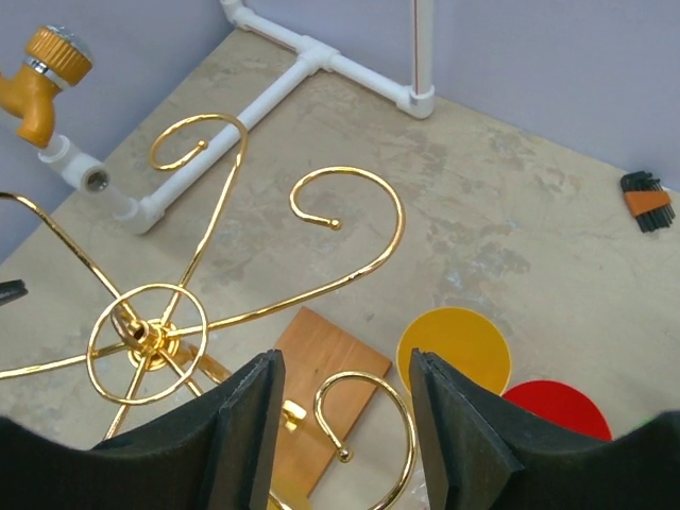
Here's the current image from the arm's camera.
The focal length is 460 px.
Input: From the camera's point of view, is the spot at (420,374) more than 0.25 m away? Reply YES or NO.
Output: NO.
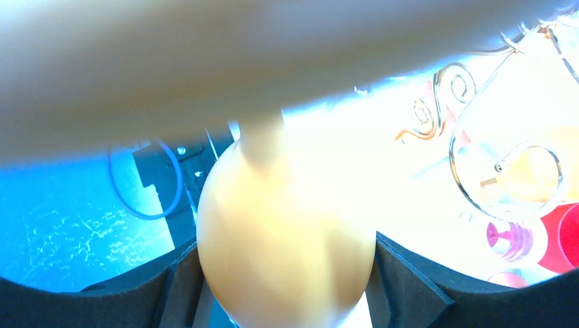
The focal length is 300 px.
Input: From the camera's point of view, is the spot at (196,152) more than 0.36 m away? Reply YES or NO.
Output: YES.
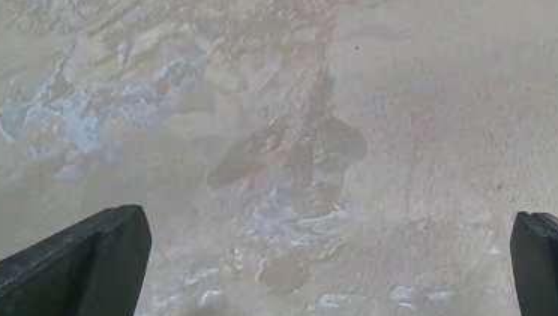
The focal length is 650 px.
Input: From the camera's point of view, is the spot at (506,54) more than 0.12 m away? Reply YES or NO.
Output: YES.
